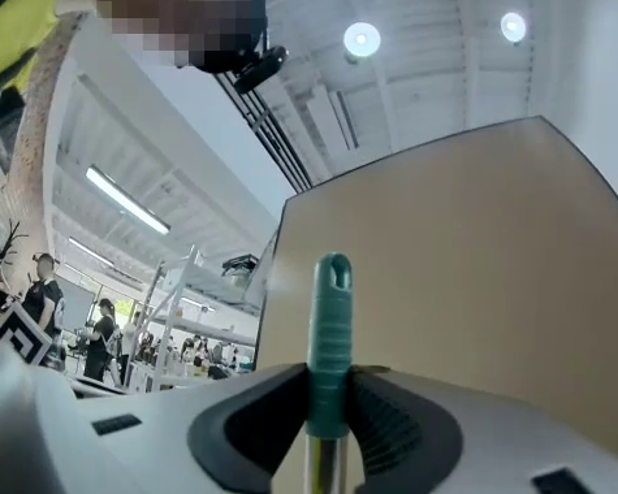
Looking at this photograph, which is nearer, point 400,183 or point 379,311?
point 379,311

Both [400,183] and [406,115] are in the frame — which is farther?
[406,115]

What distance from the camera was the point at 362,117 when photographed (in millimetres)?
3819

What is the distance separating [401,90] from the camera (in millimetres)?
3125

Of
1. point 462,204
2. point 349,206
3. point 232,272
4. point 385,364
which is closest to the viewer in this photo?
point 385,364

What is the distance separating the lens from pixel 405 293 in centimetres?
32.0

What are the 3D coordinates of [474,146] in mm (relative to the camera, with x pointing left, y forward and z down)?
(-403, 373, -265)

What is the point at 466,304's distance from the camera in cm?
24.6

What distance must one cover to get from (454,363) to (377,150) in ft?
16.615

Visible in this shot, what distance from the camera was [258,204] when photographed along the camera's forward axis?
1.823 m

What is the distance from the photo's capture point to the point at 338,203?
0.553 meters

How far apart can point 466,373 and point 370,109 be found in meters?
4.745

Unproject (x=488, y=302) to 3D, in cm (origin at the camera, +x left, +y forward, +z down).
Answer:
(-27.6, 22.6, 8.1)

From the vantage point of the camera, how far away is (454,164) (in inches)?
15.17

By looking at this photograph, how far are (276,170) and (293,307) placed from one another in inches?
76.66

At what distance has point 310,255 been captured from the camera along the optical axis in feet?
1.687

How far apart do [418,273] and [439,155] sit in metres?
0.334

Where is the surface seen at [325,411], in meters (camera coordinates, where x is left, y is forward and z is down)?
(-0.007, 0.080, 0.082)

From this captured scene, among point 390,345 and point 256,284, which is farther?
point 256,284

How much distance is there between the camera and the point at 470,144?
1.253ft

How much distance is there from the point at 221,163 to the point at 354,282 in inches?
60.55

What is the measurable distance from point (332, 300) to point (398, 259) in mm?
311

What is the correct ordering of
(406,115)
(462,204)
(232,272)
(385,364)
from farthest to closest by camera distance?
(406,115) → (232,272) → (462,204) → (385,364)
